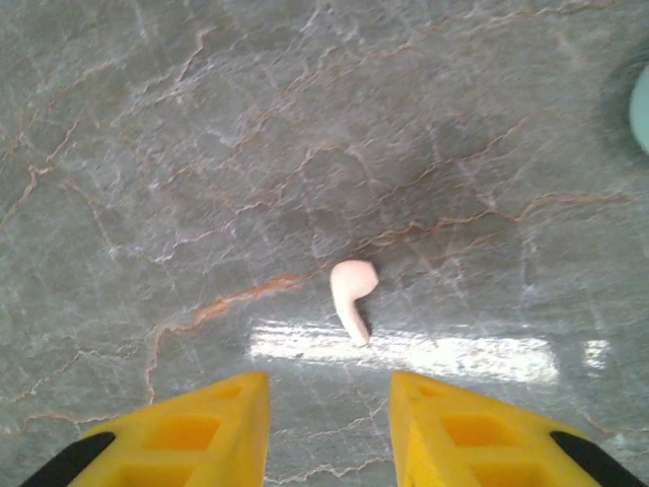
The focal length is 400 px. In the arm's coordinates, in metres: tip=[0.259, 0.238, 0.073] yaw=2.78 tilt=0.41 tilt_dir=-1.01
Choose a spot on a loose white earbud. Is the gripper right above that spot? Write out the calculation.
Loose white earbud: at (354, 294)
Going straight down, the gripper lands at: (380, 305)
Gap right in the image ≈ -0.009 m
Gap up in the image ≈ 0.005 m
Image right, in the arm's axes = (cos(yaw), sin(yaw)) = (cos(2.78), sin(2.78)) = (-0.935, 0.354)
Image up, in the arm's axes = (-sin(yaw), cos(yaw)) = (-0.354, -0.935)
Move = gap right · image right + gap up · image up = -0.009 · (-0.935, 0.354) + 0.005 · (-0.354, -0.935) = (0.007, -0.008) m
Target = tip + move = (0.259, 0.238) + (0.007, -0.008) = (0.266, 0.230) m
Length of the move = √(0.007² + (-0.008)²) = 0.011 m
Lined up (within 0.02 m)? 0.011 < 0.02, so yes
